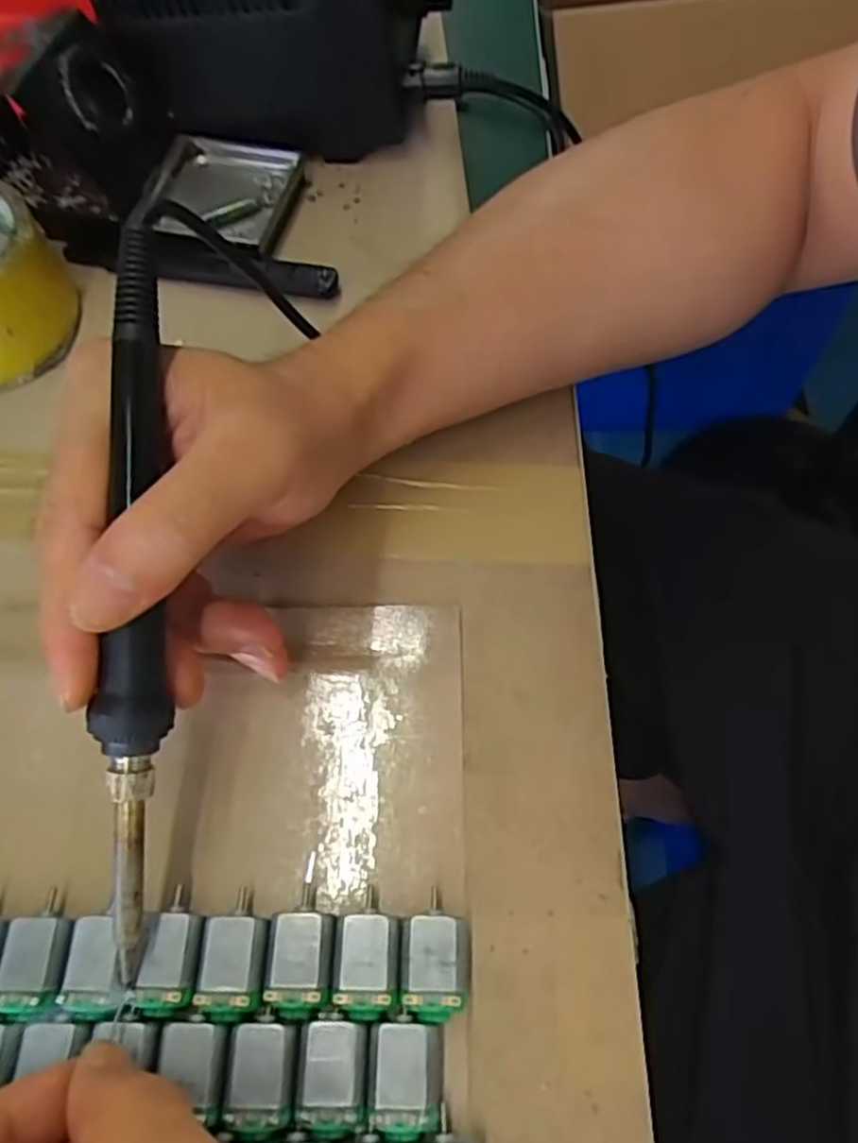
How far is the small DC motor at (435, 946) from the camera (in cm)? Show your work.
Opposite edges: (433, 887), (433, 1023)
Actual size ≈ 4.0 cm
Size in pixels = 1023 - 887 = 136 px
Focal length ≈ 750 px
Distance = focal length * actual size / size in pixels = 750 * 4.0 / 136 = 22.1 cm
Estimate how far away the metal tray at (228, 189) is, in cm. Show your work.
Opposite edges: (182, 167), (289, 216)
Actual size ≈ 5.9 cm
Size in pixels = sqrt((289 - 182)^2 + (216 - 167)^2) = 118 px
Distance = focal length * actual size / size in pixels = 750 * 5.9 / 118 = 37.5 cm
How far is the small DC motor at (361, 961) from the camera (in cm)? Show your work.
Opposite edges: (370, 884), (363, 1021)
Actual size ≈ 4.0 cm
Size in pixels = sqrt((370 - 363)^2 + (1021 - 884)^2) = 137 px
Distance = focal length * actual size / size in pixels = 750 * 4.0 / 137 = 21.9 cm
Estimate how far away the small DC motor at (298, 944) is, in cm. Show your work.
Opposite edges: (308, 884), (293, 1020)
Actual size ≈ 4.1 cm
Size in pixels = sqrt((308 - 293)^2 + (1020 - 884)^2) = 137 px
Distance = focal length * actual size / size in pixels = 750 * 4.1 / 137 = 22.4 cm
